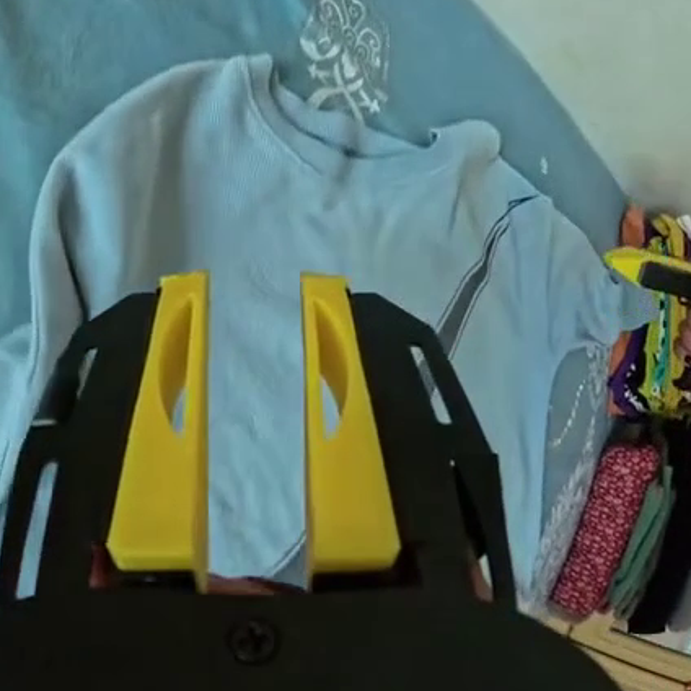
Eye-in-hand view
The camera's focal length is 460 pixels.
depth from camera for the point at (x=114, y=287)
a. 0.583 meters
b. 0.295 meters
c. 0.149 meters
b
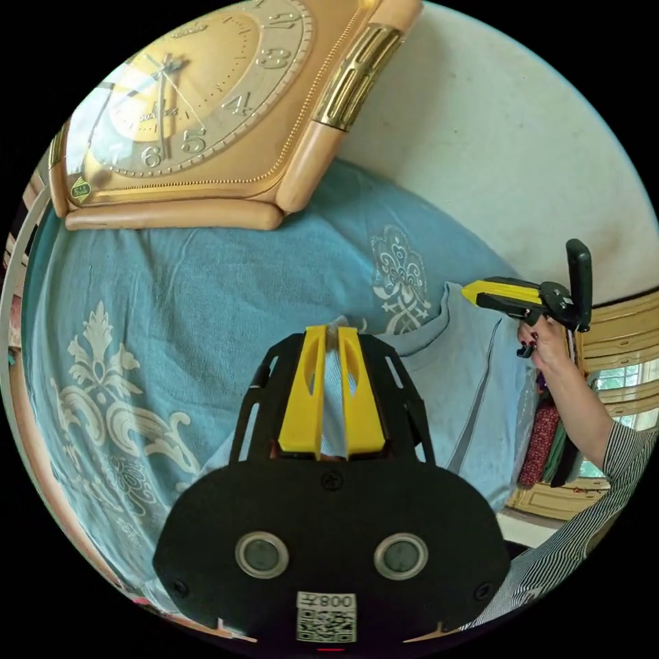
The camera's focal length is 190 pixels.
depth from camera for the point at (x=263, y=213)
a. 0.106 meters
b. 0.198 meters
b
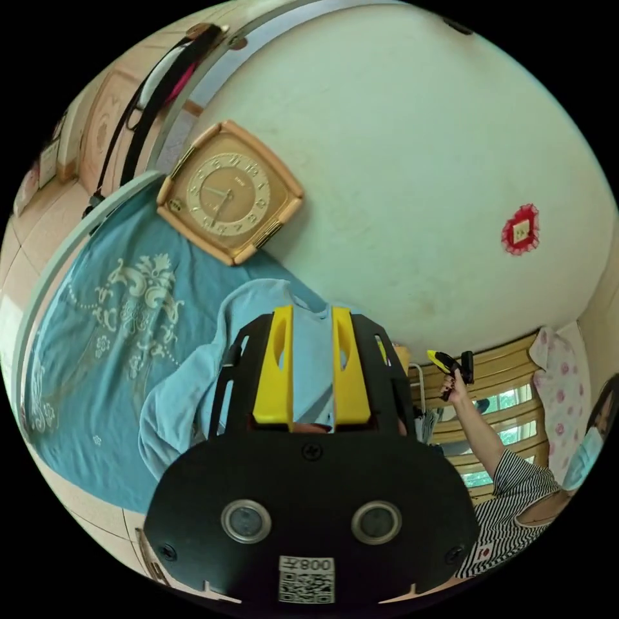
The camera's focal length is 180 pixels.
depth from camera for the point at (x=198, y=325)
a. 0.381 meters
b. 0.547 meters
b
